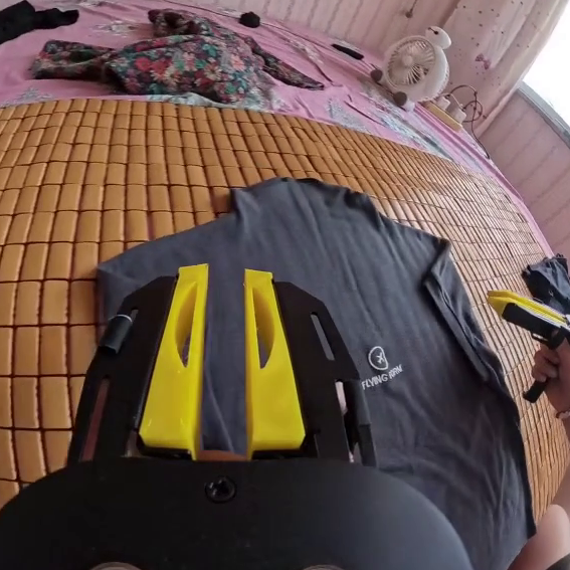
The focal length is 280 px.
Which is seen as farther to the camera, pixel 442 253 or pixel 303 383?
pixel 442 253

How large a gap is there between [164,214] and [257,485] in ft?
0.814

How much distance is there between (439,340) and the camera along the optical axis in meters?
0.313

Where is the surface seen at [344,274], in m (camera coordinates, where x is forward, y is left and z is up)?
(0.295, -0.062, 0.010)

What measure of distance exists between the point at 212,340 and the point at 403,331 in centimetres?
20.3

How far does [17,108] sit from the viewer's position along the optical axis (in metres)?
0.226

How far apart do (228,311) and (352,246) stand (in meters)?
0.167

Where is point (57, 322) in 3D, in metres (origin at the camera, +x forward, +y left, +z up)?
(0.161, 0.163, -0.030)

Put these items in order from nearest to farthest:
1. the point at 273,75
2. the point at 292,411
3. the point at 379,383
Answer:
the point at 292,411, the point at 379,383, the point at 273,75

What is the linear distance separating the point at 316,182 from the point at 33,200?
0.322 m

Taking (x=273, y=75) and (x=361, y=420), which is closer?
(x=361, y=420)

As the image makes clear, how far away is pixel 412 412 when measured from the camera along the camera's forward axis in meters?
0.251

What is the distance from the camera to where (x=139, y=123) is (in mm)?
295

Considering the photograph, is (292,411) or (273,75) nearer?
(292,411)

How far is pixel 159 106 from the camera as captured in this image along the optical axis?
0.326 m

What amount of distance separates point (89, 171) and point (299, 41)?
96.7cm

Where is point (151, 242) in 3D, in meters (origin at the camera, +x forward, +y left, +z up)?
(0.221, 0.113, 0.036)

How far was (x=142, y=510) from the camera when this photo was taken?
3.9 centimetres

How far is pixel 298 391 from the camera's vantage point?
75 mm

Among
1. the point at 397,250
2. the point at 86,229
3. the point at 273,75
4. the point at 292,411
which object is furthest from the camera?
the point at 273,75

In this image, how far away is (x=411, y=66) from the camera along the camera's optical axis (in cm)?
70.0

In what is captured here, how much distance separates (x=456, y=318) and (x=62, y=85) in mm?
660

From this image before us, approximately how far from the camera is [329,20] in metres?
1.073
